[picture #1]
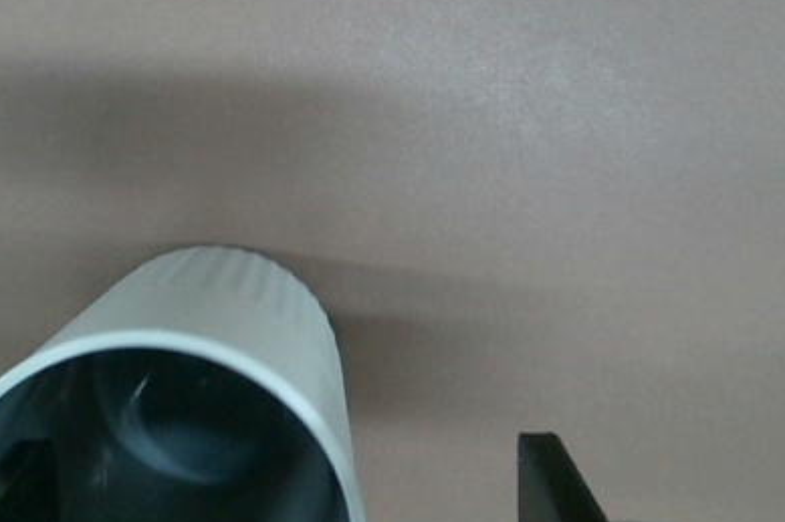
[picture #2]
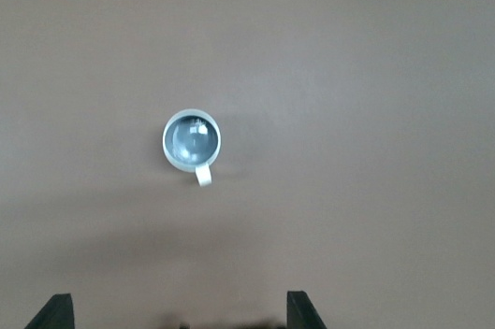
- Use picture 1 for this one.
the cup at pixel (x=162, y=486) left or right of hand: left
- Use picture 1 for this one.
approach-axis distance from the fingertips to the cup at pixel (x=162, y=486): 5.2 cm
